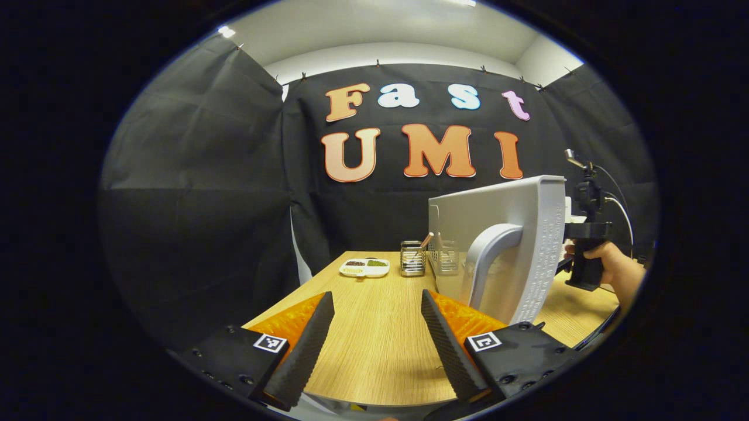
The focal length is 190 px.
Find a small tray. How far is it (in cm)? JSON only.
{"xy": [363, 271], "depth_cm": 57.0}
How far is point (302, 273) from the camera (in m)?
1.015
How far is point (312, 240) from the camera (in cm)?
102.1
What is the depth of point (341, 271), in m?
0.558
